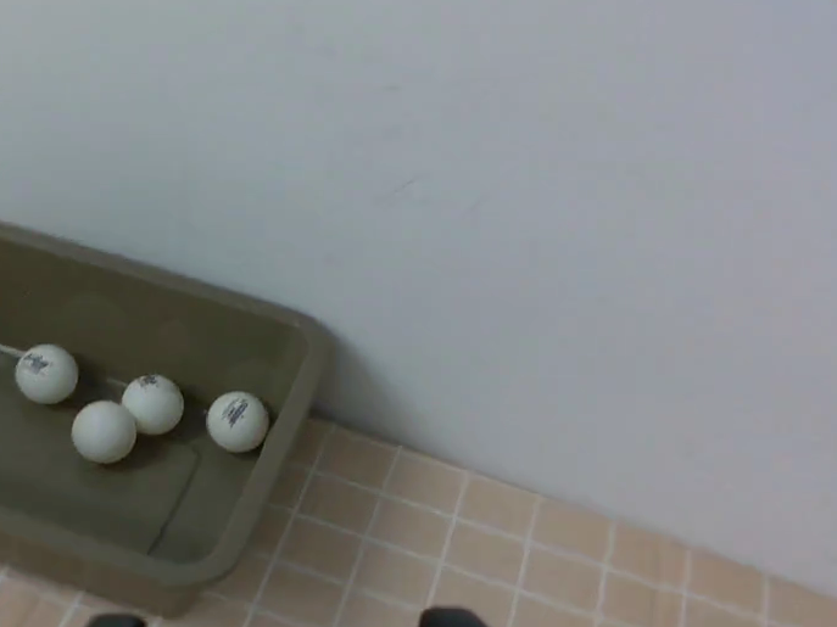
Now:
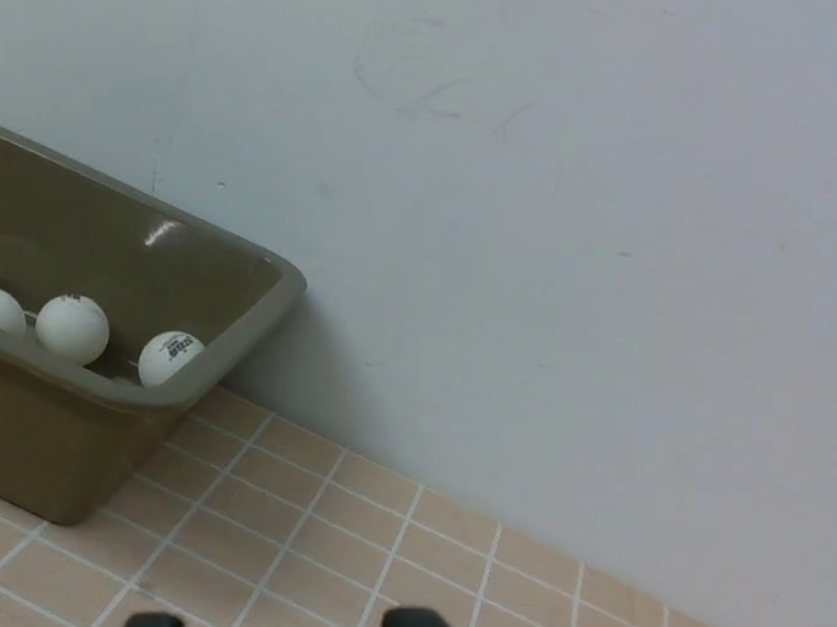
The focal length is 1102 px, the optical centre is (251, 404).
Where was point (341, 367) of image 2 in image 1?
[383, 385]
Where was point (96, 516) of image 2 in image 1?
[198, 601]
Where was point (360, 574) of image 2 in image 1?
[413, 595]
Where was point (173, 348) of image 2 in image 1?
[232, 416]
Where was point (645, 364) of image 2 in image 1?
[641, 379]
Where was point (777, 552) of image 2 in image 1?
[779, 508]
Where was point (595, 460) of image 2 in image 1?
[612, 447]
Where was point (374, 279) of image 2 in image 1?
[395, 322]
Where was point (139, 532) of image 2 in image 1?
[231, 606]
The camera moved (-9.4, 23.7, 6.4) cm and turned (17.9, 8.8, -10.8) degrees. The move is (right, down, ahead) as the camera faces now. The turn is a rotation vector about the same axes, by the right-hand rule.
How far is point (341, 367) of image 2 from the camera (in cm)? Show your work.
Same point in image 1: (383, 385)
Lens distortion: small
With the camera's turn undone = (383, 385) rotated by (-17.9, -8.8, 10.8) degrees = (183, 747)
Shift in y = 747 - 367 = 380 px
Pixels from centre = 747 - 404 = 343 px
Depth = (focal length × move down - pixels from centre × move ahead) / shift = (1102 × 23.7 - 343 × 6.4) / 380 = (26117.4 - 2195.2) / 380 = 23922.2 / 380 = 63.0 cm
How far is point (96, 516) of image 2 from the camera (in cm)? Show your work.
Same point in image 1: (198, 601)
Lens distortion: small
With the camera's turn undone = (198, 601) rotated by (-17.9, -8.8, 10.8) degrees = (-68, 966)
Shift in y = 966 - 516 = 450 px
Pixels from centre = 966 - 404 = 562 px
Depth = (focal length × move down - pixels from centre × move ahead) / shift = (1102 × 23.7 - 562 × 6.4) / 450 = (26117.4 - 3596.8) / 450 = 22520.6 / 450 = 50.0 cm
